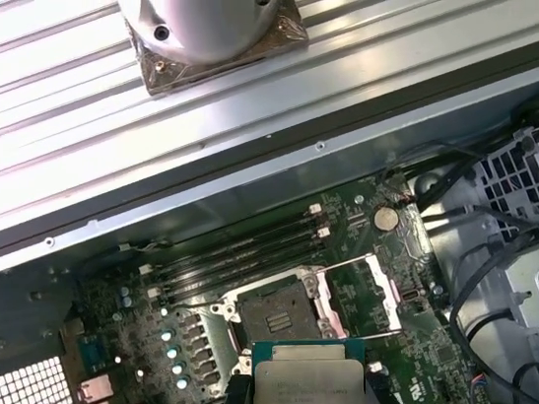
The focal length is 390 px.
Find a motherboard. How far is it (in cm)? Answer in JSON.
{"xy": [338, 263], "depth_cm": 33.0}
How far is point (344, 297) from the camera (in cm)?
32.8
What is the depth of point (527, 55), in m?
0.187
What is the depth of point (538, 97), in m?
0.262
